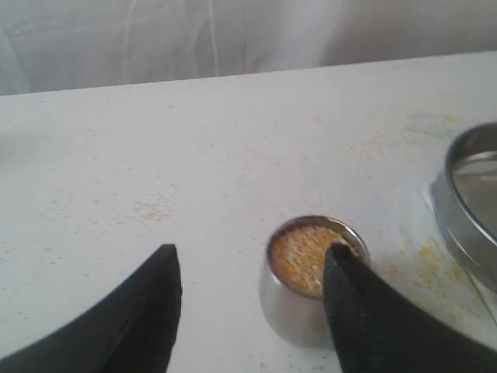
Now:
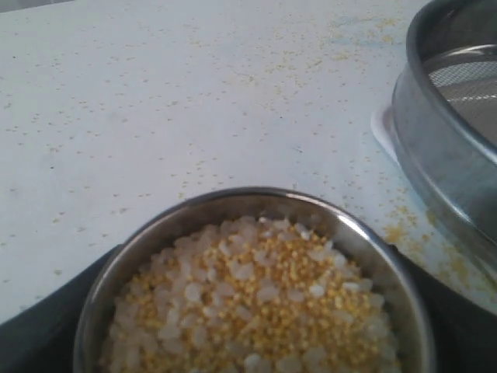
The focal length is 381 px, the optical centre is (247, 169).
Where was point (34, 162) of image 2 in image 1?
[233, 181]
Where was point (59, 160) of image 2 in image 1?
[246, 182]
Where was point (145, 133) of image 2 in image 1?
[290, 174]
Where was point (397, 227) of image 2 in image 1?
[428, 247]
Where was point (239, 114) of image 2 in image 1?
[344, 170]
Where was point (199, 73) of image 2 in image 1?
[320, 140]
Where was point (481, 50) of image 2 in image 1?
out of view
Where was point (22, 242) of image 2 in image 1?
[235, 220]
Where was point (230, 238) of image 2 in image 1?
moved
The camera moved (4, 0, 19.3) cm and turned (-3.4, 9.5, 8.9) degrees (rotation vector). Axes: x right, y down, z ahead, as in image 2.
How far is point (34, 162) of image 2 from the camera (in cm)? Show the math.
Same point in image 1: (233, 181)
Lens distortion: small
Without the rotation = (233, 181) rotated by (3.4, -9.5, -8.9) degrees = (169, 165)
Parallax in x = 169 - 34 = 135 px
Pixels from centre = 169 - 247 = -78 px
Depth = (focal length · move right - pixels from centre · move ahead) / parallax = (381 · 4 - (-78) · 19.3) / 135 = (1524 - (-1505.4)) / 135 = 3029.4 / 135 = 22.4 cm
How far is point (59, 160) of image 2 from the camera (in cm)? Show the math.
Same point in image 1: (246, 182)
Lens distortion: small
Without the rotation = (246, 182) rotated by (3.4, -9.5, -8.9) degrees = (183, 164)
Parallax in x = 183 - 59 = 124 px
Pixels from centre = 183 - 247 = -64 px
Depth = (focal length · move right - pixels from centre · move ahead) / parallax = (381 · 4 - (-64) · 19.3) / 124 = (1524 - (-1235.2)) / 124 = 2759.2 / 124 = 22.3 cm
